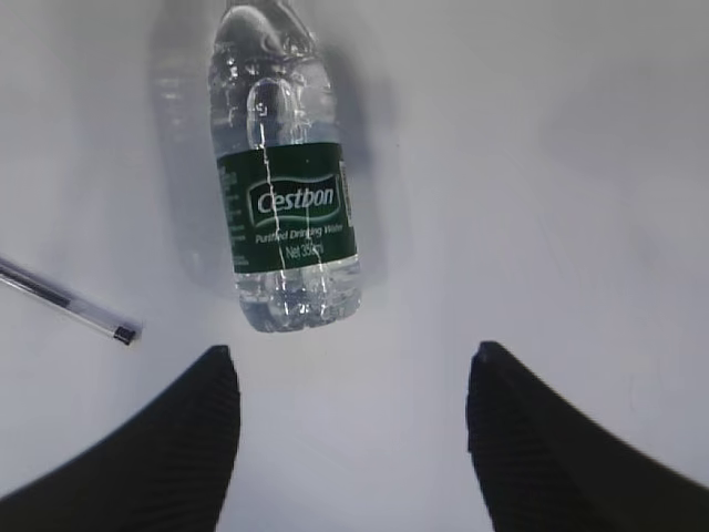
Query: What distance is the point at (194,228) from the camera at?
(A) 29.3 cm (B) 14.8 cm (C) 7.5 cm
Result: (A) 29.3 cm
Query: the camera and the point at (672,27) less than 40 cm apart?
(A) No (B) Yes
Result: (B) Yes
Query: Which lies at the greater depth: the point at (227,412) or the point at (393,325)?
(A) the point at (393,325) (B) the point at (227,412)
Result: (A) the point at (393,325)
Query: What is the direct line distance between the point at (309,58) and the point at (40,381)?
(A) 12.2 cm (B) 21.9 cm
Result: (B) 21.9 cm
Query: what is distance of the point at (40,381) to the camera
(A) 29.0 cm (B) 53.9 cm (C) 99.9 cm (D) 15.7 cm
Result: (A) 29.0 cm
